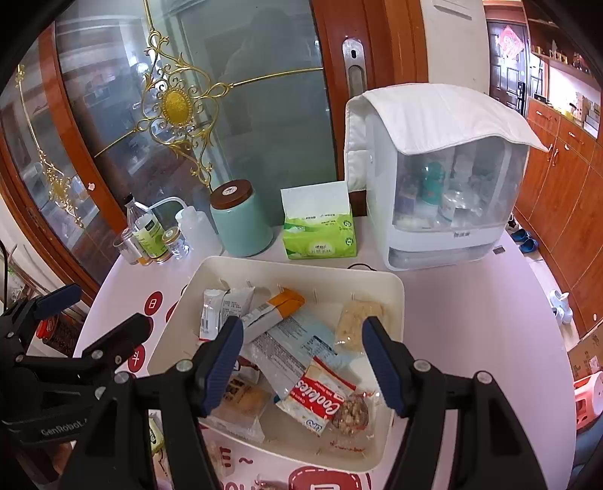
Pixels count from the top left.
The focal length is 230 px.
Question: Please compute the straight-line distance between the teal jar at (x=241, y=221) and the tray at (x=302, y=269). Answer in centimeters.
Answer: I get 16.7 cm.

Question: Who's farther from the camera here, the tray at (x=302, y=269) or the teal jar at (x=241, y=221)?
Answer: The teal jar, it's more distant.

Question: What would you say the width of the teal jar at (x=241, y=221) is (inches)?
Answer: 3.9 in

